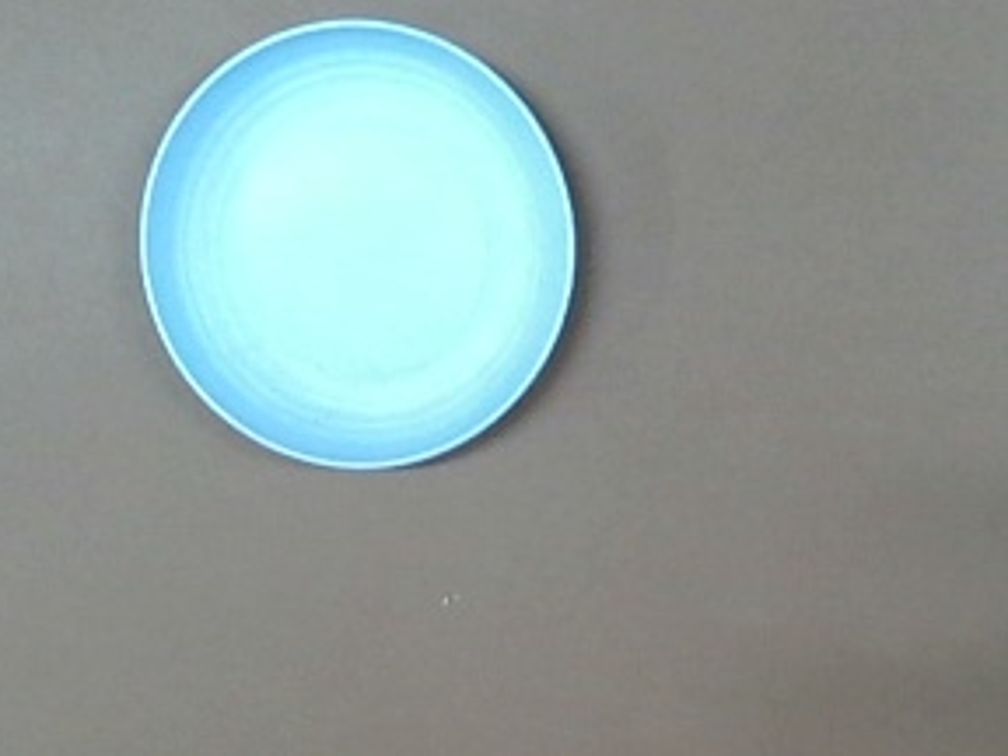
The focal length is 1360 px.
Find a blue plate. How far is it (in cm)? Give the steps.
Position in the image: (358, 204)
Edges: (358, 22), (358, 467)
Span in pixels = 467 - 22 = 445 px
Real span ≈ 20.0 cm
Distance from the camera = focal length × real span / span in pixels = 1360 × 20.0 / 445 = 61.1 cm
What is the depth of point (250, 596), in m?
0.67
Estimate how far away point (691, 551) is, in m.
0.65
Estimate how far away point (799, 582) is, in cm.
65.3
